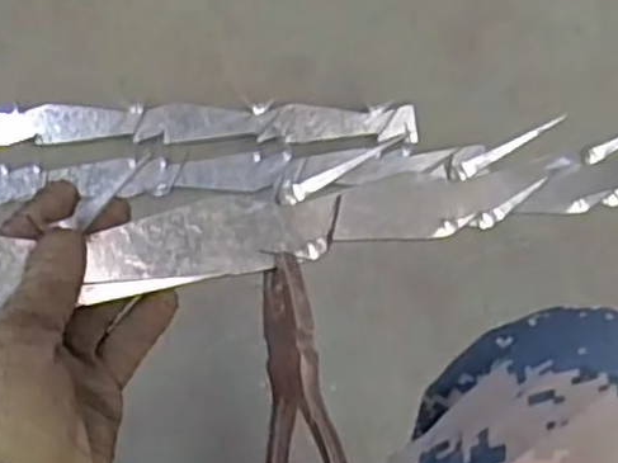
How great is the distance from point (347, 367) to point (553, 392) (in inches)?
16.94

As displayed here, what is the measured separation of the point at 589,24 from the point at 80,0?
0.57 metres

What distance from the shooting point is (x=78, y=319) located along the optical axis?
1.367ft

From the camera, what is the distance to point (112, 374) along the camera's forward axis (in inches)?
16.25

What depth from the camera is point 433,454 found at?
475 millimetres

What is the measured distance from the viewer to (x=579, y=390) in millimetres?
450

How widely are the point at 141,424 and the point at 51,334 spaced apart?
491mm

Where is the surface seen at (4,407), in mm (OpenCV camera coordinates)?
(-121, 70, 335)

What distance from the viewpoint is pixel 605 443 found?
1.430 ft

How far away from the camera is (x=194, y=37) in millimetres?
933

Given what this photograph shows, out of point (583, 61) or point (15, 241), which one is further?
point (583, 61)

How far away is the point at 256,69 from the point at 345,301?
0.866ft

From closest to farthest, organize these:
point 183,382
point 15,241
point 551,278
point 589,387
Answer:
point 15,241, point 589,387, point 183,382, point 551,278

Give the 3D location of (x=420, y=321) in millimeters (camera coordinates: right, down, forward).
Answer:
(109, 89, 882)

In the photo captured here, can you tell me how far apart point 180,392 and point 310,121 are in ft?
1.03

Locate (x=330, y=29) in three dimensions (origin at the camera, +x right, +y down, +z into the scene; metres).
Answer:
(0.023, -0.225, 0.969)

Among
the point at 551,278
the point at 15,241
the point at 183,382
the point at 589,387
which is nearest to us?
the point at 15,241

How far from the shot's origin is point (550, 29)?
3.350ft

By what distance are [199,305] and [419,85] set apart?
34.1cm

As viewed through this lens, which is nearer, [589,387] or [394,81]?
[589,387]

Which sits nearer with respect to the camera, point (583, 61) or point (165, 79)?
point (165, 79)

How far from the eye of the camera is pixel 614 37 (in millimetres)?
1034

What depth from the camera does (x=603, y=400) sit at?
446mm
